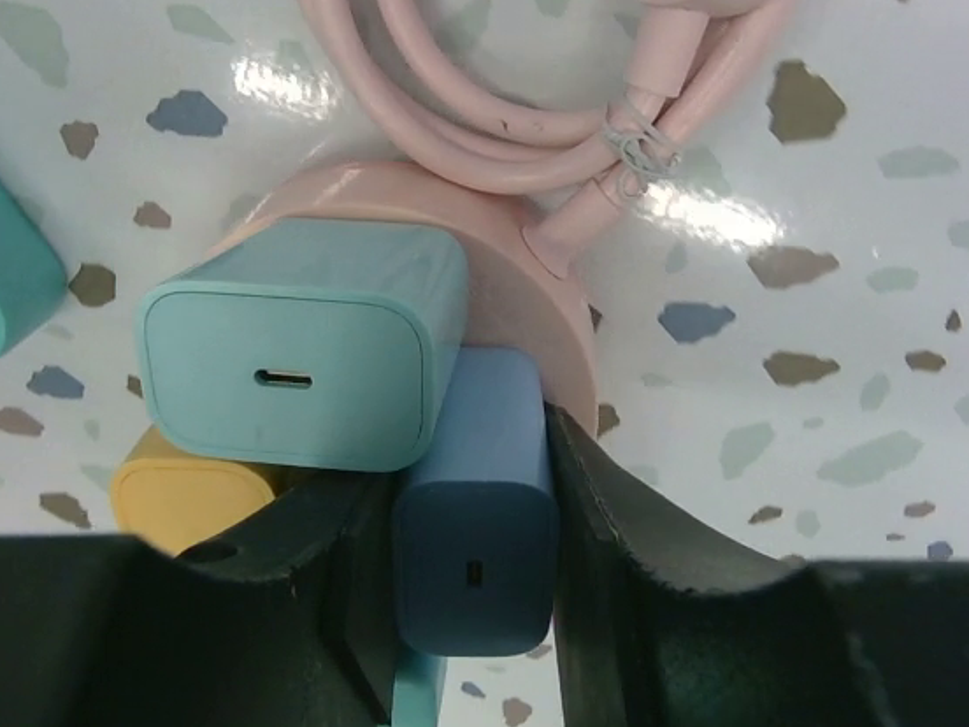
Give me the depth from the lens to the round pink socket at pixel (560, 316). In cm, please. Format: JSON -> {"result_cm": 14.4}
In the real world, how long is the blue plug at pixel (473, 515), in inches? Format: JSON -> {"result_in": 2.3}
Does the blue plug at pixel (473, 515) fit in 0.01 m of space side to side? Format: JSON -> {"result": false}
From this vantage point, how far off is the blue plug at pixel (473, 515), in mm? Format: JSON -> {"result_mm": 100}
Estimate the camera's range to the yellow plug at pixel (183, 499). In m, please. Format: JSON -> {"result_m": 0.109}
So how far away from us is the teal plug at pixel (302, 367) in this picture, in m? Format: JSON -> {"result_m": 0.096}
